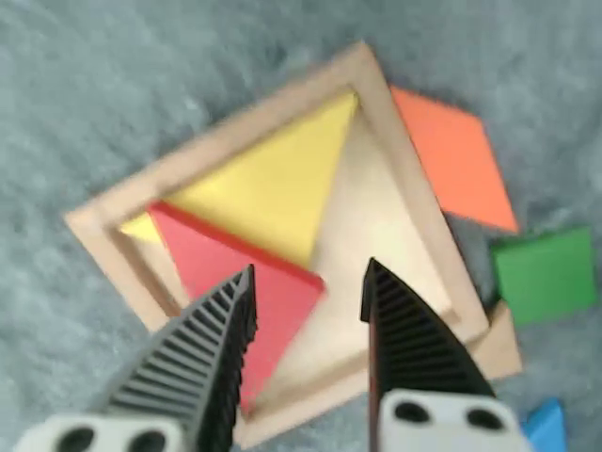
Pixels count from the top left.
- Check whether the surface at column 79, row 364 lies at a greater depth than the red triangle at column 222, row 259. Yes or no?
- yes
